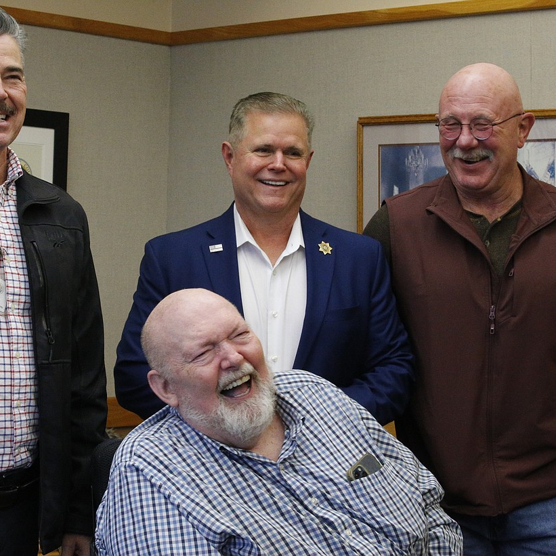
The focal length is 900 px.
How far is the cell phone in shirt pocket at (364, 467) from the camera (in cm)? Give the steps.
Opposite edges: (347, 478), (379, 461)
Physical size ~ 8.3 cm
Size in pixels = sqrt((379 - 347)**2 + (478 - 461)**2) = 36 px
Depth = focal length * physical size / size in pixels = 900 * 8.3 / 36 = 207.5 cm
